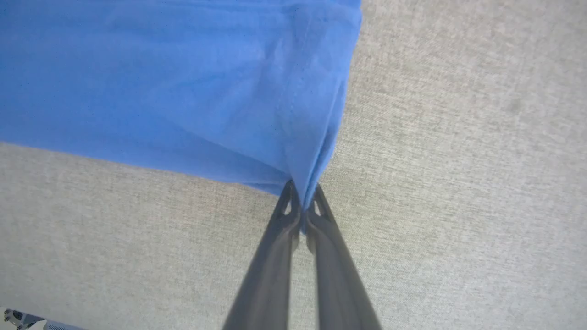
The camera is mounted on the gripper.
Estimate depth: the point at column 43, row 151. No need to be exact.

Around 11 centimetres.

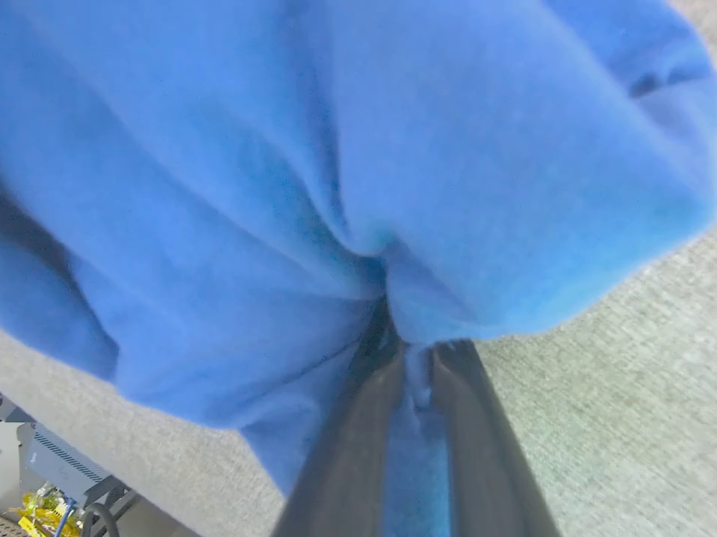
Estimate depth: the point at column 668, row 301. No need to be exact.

Around 7 centimetres.

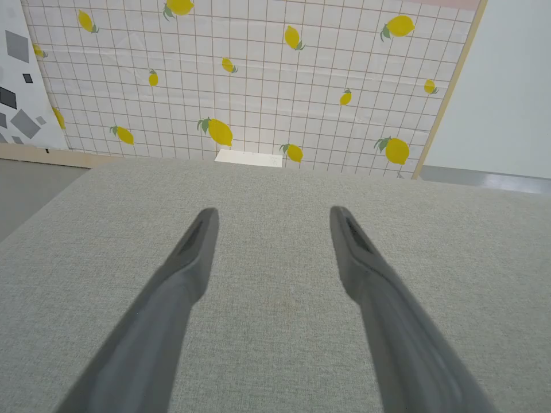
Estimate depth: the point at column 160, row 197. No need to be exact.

Around 36 centimetres.

